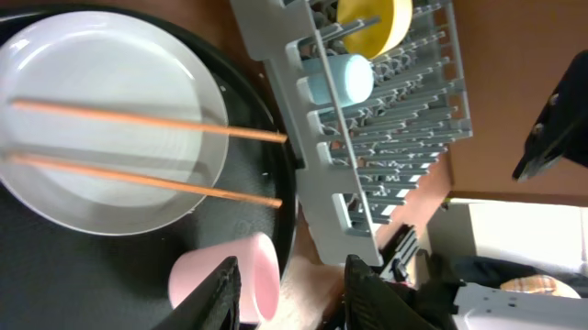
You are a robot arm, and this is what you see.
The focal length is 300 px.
### Would pulling the light blue cup at (350, 64) toward the pink cup at (252, 248) mean dragging it to the left in the image?
Yes.

### A pointer held at the light blue cup at (350, 64) should indicate the pink cup at (252, 248). Which way in the image does it aim horizontally, right or left?
Left.

